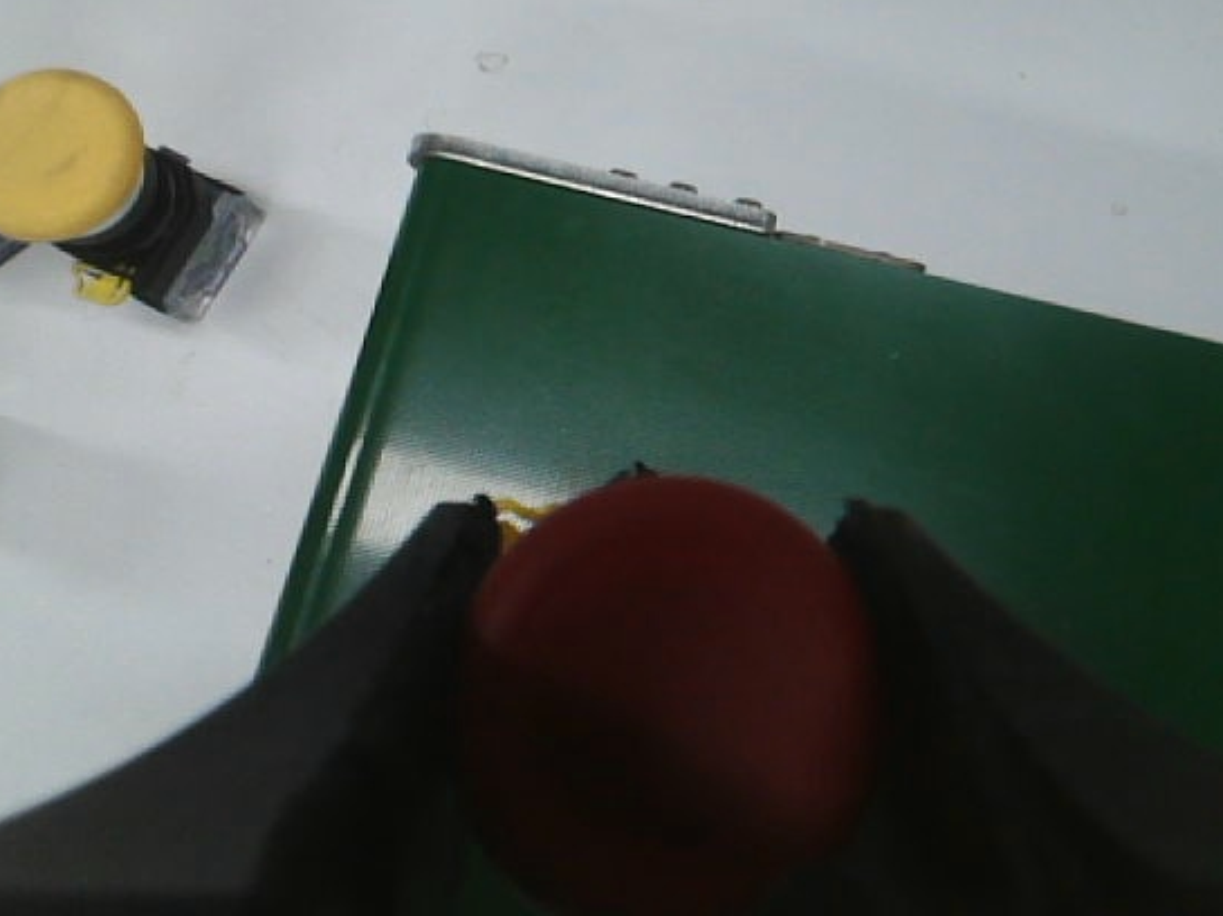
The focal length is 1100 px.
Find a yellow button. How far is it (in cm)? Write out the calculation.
Location: (50, 147)
Opposite edges: (49, 70), (49, 241)
Span in the image = 241 - 70 = 171 px
Real span ≈ 3.6 cm
Distance from the camera = focal length * real span / span in the image = 1100 * 3.6 / 171 = 23.2 cm
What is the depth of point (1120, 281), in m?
0.303
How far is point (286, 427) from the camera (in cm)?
29.2
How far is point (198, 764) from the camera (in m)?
0.070
